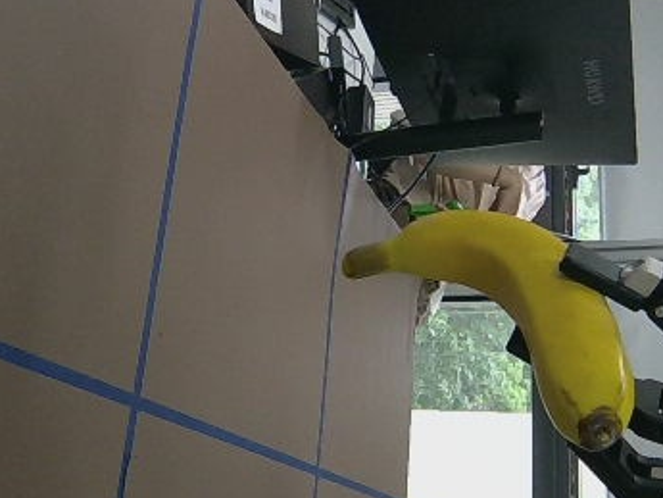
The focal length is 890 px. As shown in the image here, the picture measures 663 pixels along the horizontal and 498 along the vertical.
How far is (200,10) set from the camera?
0.778 m

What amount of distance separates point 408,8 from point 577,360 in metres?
0.804

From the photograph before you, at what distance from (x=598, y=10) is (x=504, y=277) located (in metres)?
0.741

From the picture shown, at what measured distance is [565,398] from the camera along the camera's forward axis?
1.254ft

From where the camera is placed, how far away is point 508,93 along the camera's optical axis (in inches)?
49.23

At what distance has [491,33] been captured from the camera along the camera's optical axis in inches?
44.76

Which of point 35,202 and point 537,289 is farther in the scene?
point 35,202

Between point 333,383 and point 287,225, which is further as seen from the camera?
point 333,383

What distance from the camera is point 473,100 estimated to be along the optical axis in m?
1.280

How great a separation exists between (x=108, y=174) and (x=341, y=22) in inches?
35.82

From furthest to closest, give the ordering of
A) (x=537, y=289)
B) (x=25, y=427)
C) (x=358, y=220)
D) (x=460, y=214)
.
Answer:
(x=358, y=220), (x=25, y=427), (x=460, y=214), (x=537, y=289)

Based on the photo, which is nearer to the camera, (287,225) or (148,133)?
(148,133)

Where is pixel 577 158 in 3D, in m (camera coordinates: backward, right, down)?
(-1.396, 0.376, -0.139)

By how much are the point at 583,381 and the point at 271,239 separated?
555mm

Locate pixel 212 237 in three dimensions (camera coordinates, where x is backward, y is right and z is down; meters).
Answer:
(-0.781, -0.105, -0.010)

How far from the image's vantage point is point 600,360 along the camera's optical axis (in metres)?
0.384

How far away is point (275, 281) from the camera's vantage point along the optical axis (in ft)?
2.997

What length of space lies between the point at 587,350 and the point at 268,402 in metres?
0.534

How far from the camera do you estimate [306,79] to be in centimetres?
121.1

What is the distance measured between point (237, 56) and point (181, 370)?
309 mm

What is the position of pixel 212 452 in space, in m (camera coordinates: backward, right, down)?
(-0.767, -0.103, 0.176)

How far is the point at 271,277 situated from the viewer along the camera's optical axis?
2.962 ft

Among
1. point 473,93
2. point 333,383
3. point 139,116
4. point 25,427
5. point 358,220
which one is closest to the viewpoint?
point 25,427
